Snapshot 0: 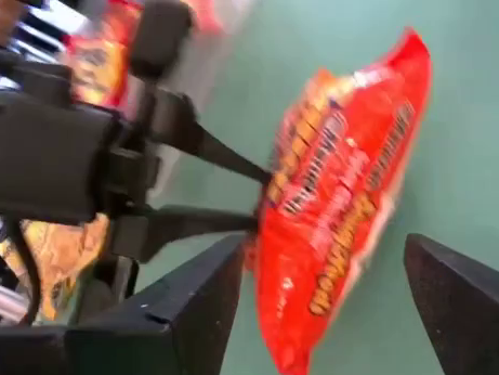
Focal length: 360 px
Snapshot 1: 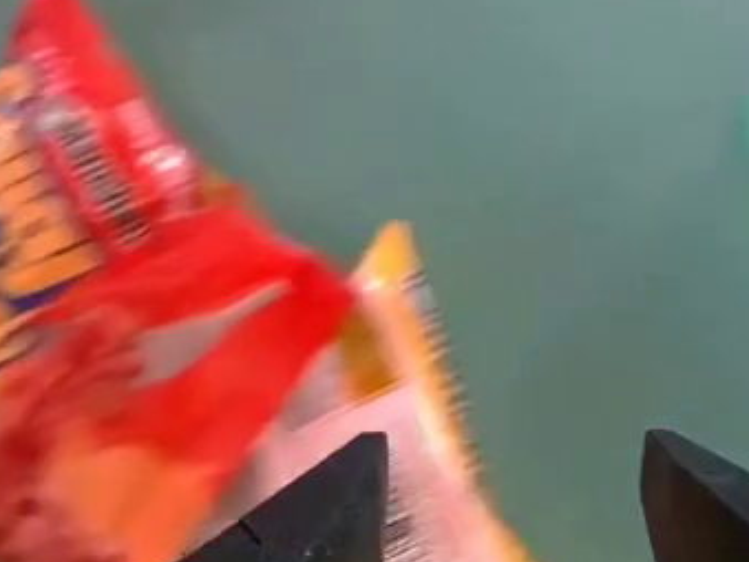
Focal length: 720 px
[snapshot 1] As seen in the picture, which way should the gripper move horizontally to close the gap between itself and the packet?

left

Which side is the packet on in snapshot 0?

right

